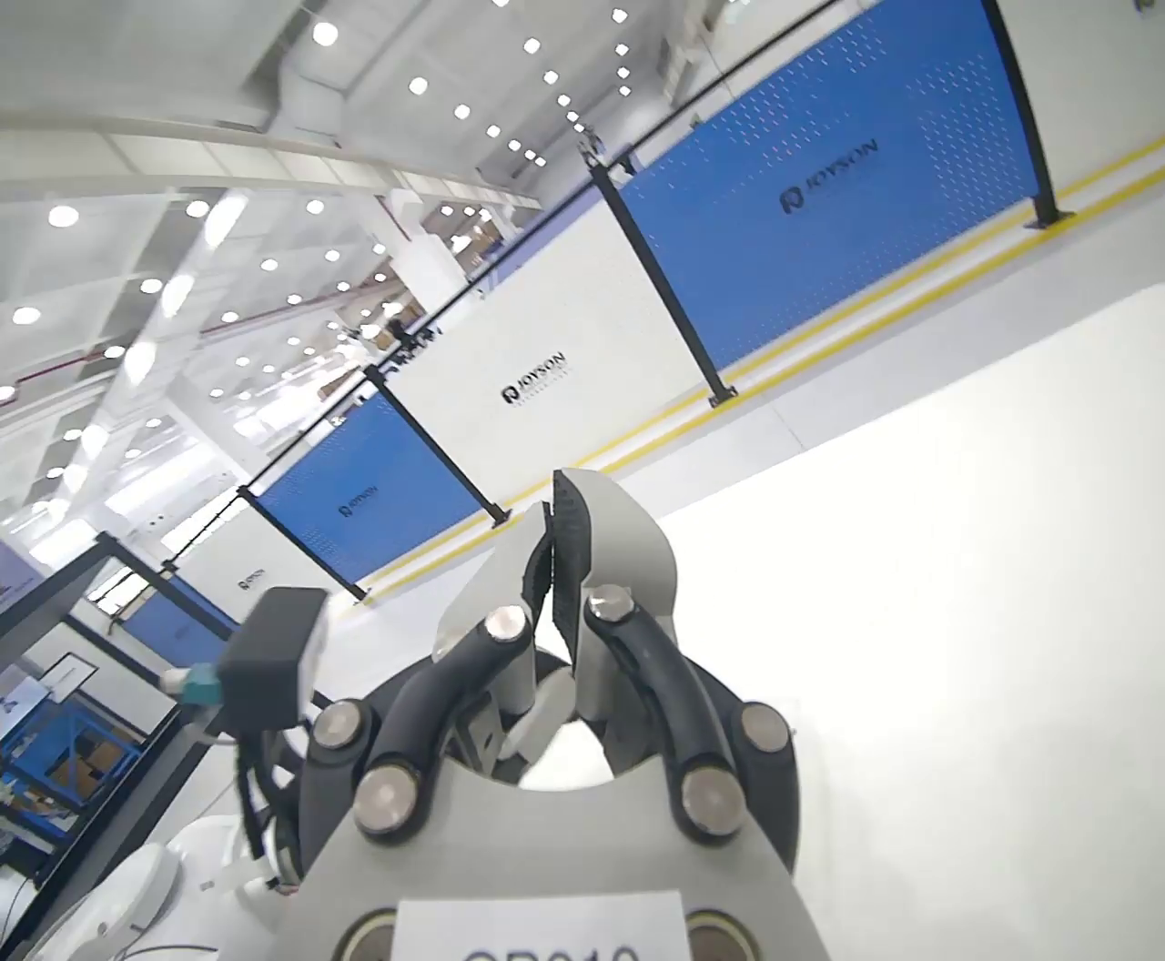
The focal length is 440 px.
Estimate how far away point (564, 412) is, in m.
2.063
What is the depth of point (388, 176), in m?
4.142
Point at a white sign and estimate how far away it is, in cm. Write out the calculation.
Pixel: (572, 355)
Edges: (450, 456), (654, 289)
Size in the image = √((654 − 450)² + (456 − 289)²) = 264 px
Real size ≈ 122.0 cm
Depth = focal length × real size ÷ size in the image = 440 × 122.0 ÷ 264 = 203.3 cm
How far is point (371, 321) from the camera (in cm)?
556.3
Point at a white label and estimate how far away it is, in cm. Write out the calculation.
Pixel: (604, 925)
Edges: (396, 925), (685, 925)
Size in the image = 685 − 396 = 289 px
Real size ≈ 3.2 cm
Depth = focal length × real size ÷ size in the image = 440 × 3.2 ÷ 289 = 4.9 cm
